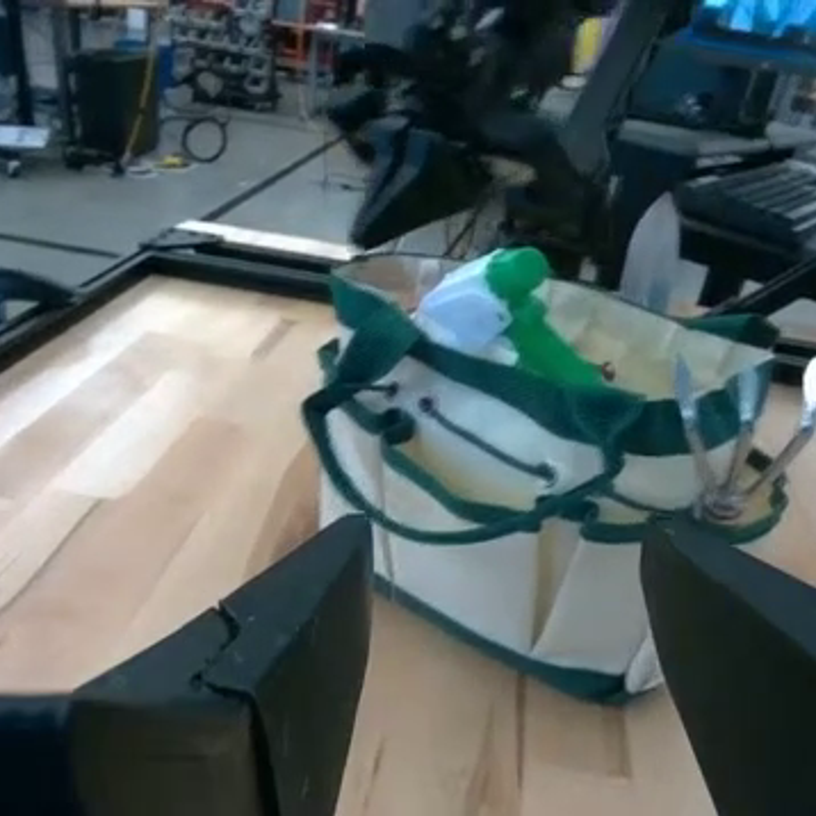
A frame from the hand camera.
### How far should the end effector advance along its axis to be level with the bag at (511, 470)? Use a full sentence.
The approach-axis offset between the TCP and the bag at (511, 470) is 0.146 metres.

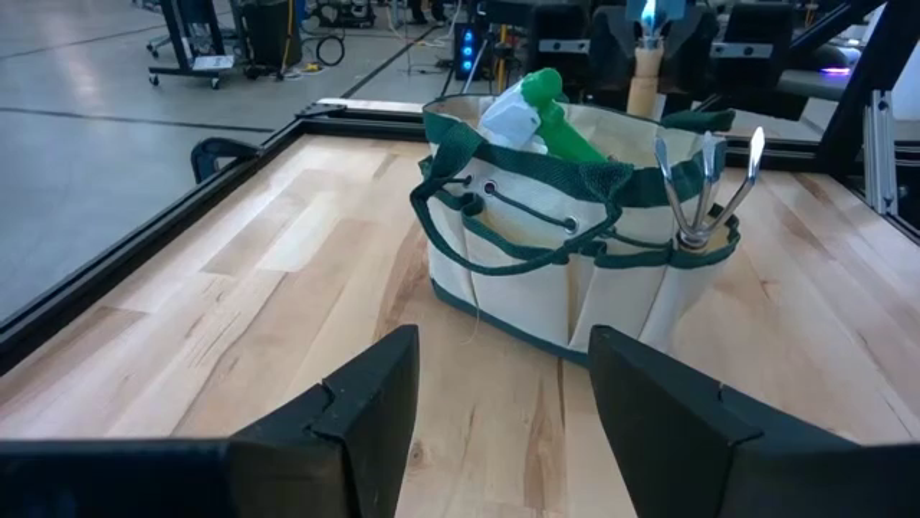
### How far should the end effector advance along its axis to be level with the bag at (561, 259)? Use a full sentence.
The approach-axis offset between the TCP and the bag at (561, 259) is 0.148 metres.

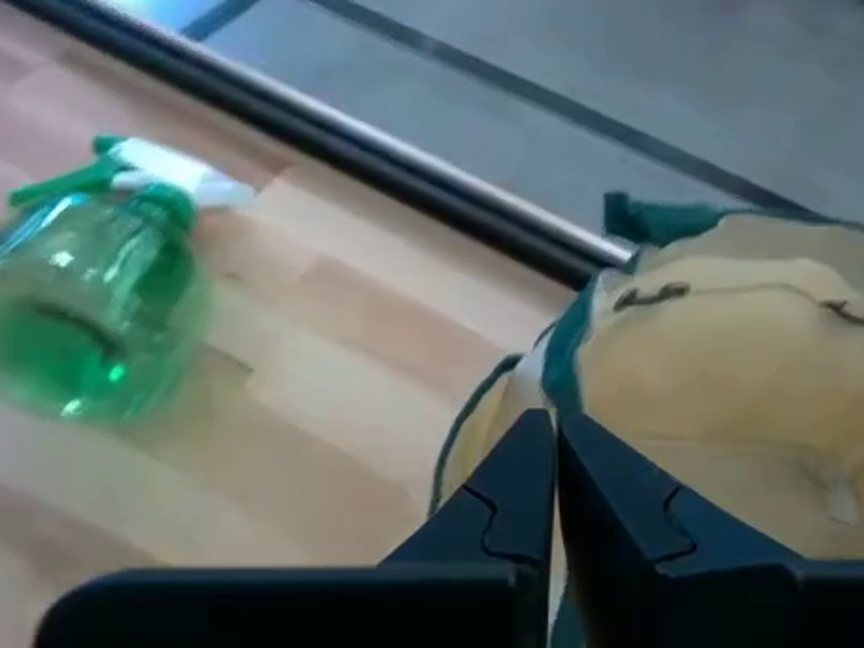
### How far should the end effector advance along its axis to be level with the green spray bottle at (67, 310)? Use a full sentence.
The approach-axis offset between the TCP and the green spray bottle at (67, 310) is 0.109 metres.

